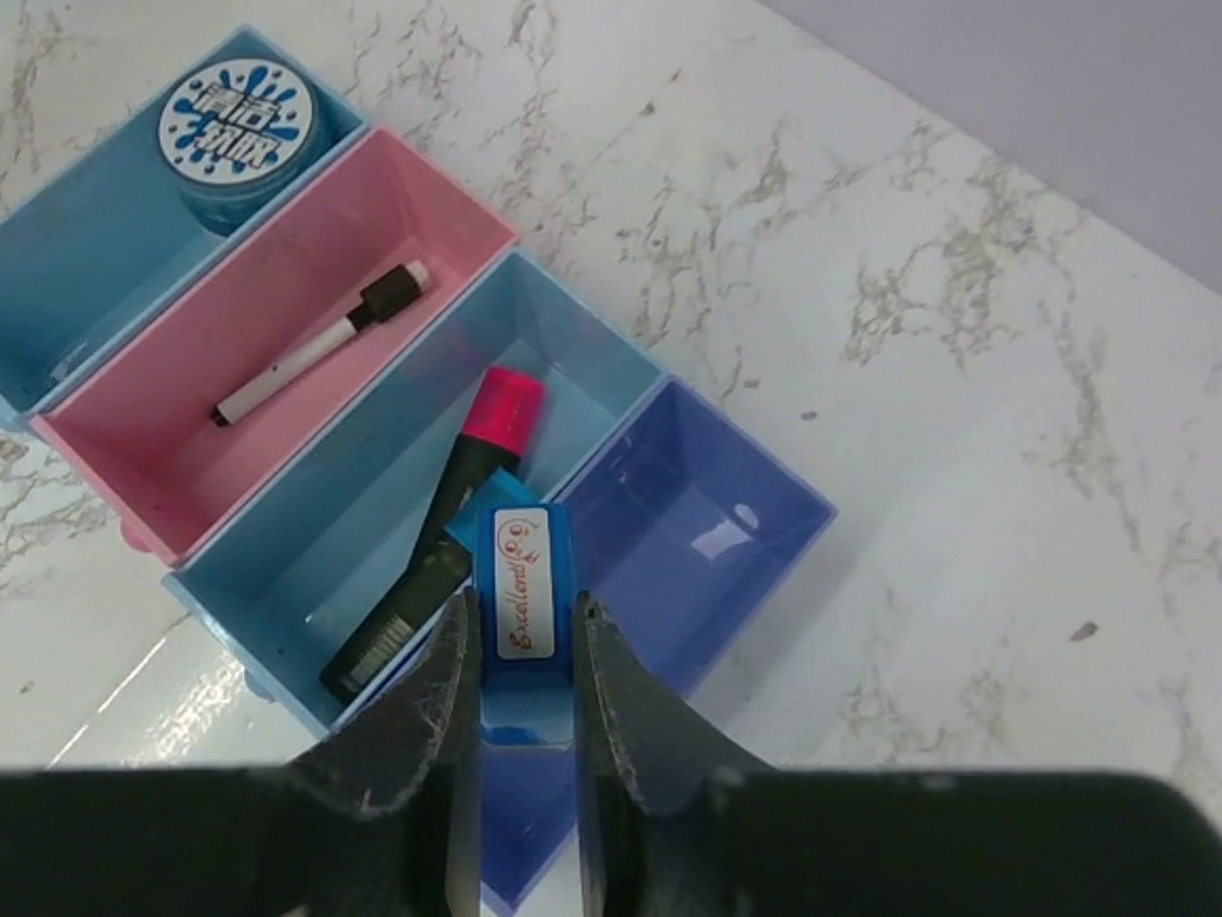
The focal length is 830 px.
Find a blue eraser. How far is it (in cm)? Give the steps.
Pixel: (521, 557)
Edges: (524, 506), (524, 745)
Apparent size = 745 − 506 = 239 px
True size ≈ 4.6 cm
Distance = focal length × true size ÷ apparent size = 830 × 4.6 ÷ 239 = 16.0 cm
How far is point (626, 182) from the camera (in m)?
0.39
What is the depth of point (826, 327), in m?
0.37
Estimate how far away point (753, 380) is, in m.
0.36
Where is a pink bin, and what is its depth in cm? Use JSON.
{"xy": [138, 431], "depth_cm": 31.9}
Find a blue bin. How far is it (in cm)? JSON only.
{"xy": [64, 283], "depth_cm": 33.5}
